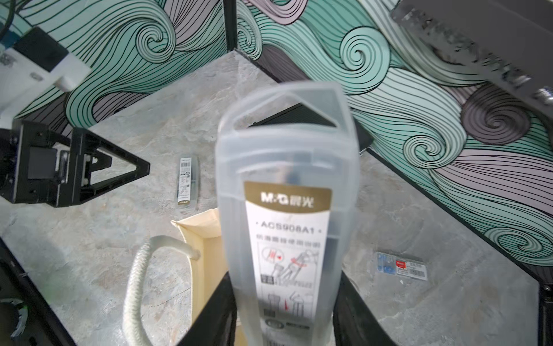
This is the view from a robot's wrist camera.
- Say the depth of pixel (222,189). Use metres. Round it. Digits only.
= 0.07
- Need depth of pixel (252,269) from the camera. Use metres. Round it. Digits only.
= 0.07
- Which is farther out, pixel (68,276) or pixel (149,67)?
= pixel (149,67)
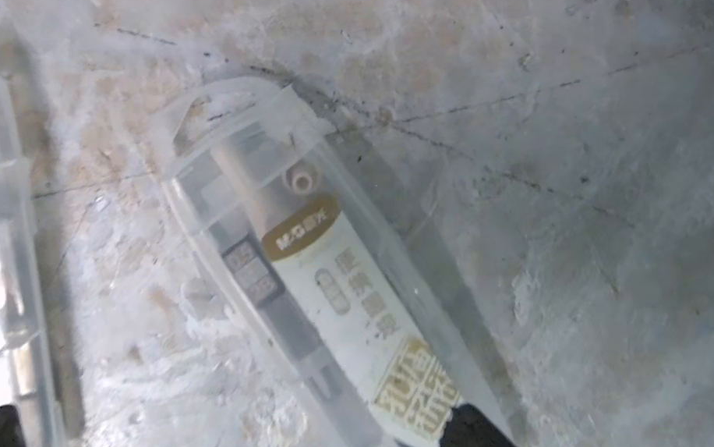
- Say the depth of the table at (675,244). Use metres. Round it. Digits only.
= 0.19
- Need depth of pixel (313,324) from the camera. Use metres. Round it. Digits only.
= 0.15
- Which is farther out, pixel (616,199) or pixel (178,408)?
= pixel (616,199)
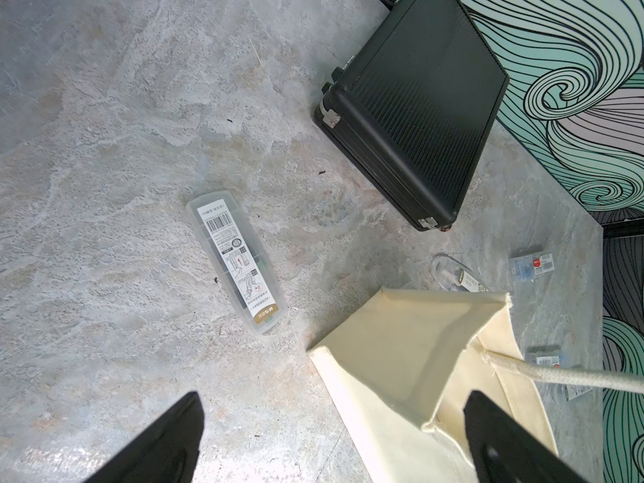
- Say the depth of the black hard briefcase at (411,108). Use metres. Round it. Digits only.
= 0.32
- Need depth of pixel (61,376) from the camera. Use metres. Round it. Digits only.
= 0.21
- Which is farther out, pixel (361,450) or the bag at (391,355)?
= pixel (361,450)
